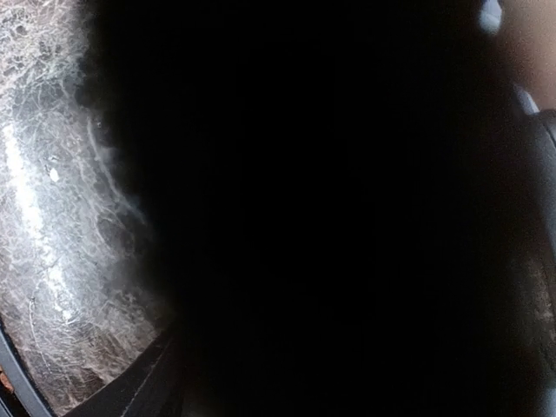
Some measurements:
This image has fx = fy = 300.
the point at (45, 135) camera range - 0.08 metres.
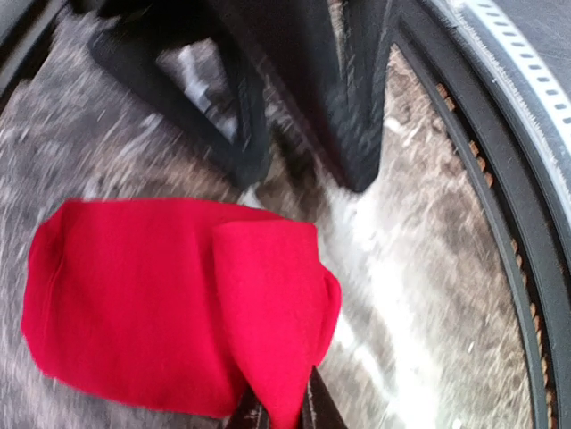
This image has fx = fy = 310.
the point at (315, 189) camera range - 0.12 metres.
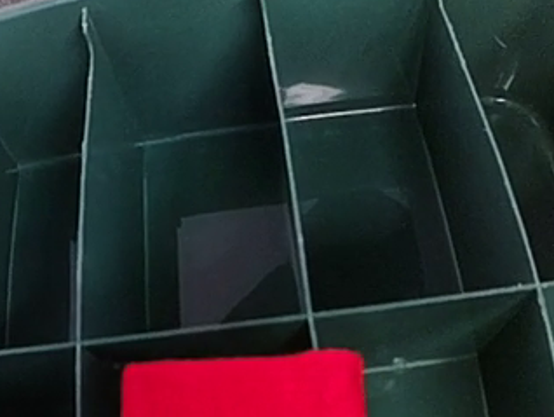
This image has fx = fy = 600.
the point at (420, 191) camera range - 0.23 metres.
